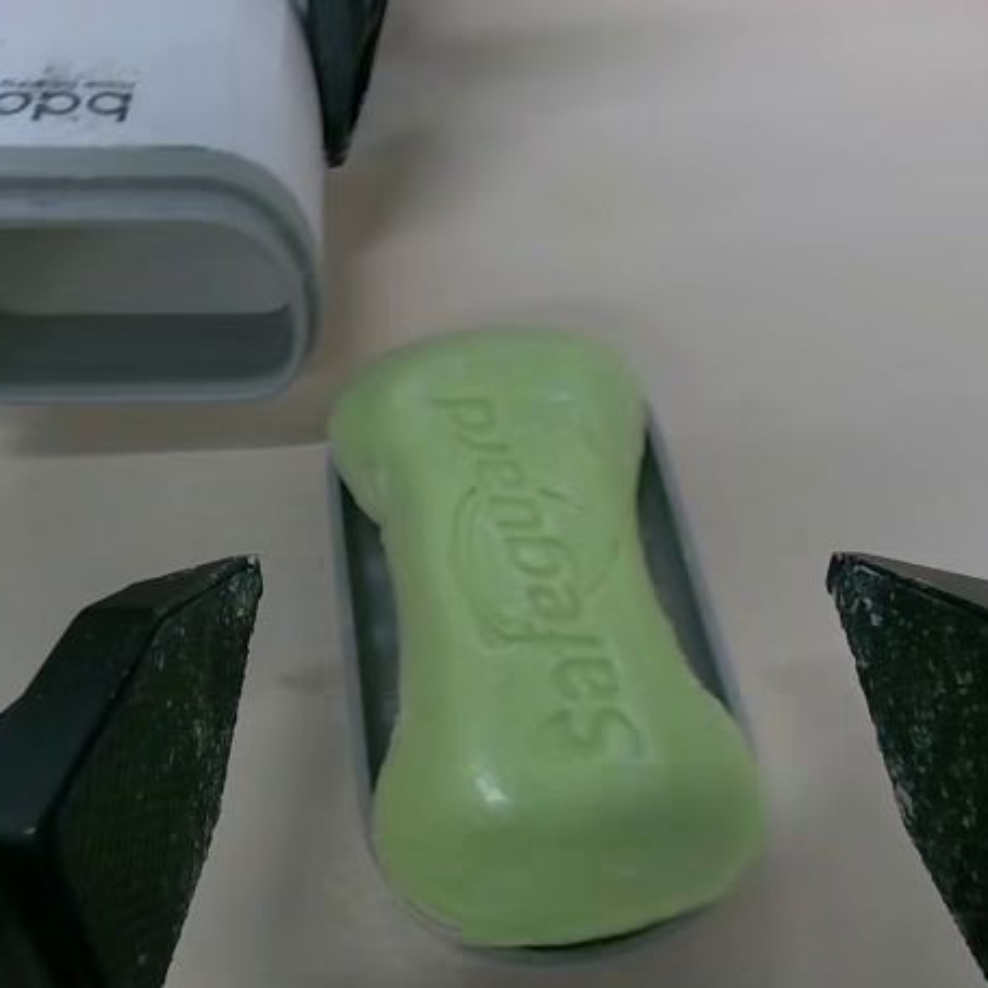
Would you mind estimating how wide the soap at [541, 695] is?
Around 53 millimetres, I'd say.

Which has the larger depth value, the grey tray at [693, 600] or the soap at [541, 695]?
The grey tray lies farther out.

